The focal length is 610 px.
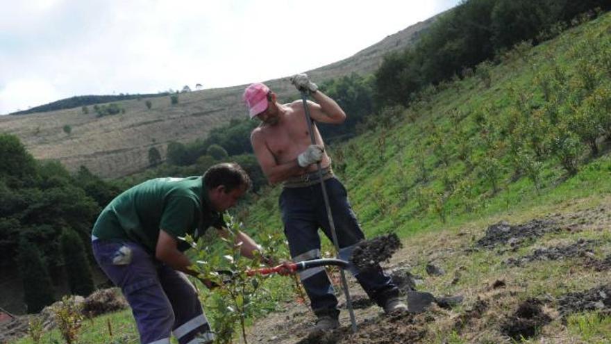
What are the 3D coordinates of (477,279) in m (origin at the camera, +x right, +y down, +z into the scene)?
(1.43, 0.89, 5.04)

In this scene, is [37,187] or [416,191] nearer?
[416,191]

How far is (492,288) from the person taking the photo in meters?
4.37

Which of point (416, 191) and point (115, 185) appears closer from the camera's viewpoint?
point (416, 191)

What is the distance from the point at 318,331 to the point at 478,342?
138 centimetres

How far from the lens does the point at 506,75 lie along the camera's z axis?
2405 cm

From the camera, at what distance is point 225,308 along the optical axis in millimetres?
3453

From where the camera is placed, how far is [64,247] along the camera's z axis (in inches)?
1604

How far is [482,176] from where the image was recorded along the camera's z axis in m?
13.9

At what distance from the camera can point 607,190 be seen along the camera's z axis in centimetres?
792

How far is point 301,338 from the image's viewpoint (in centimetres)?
479

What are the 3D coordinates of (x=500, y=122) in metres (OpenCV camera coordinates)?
(5.21, -1.32, 16.22)

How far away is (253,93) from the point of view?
4602 millimetres

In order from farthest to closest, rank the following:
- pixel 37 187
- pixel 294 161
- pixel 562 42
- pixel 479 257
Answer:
1. pixel 37 187
2. pixel 562 42
3. pixel 479 257
4. pixel 294 161

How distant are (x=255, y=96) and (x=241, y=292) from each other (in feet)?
5.44

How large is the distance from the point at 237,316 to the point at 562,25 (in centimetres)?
2961

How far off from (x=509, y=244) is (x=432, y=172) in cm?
1118

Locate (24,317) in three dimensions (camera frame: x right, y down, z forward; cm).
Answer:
(-844, 438, 1822)

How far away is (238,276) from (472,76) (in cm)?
2904

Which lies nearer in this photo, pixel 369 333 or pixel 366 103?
pixel 369 333

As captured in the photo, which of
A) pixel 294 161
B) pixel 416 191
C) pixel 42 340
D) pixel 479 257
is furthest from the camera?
pixel 416 191

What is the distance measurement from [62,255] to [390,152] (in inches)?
1068

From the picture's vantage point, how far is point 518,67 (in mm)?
23906
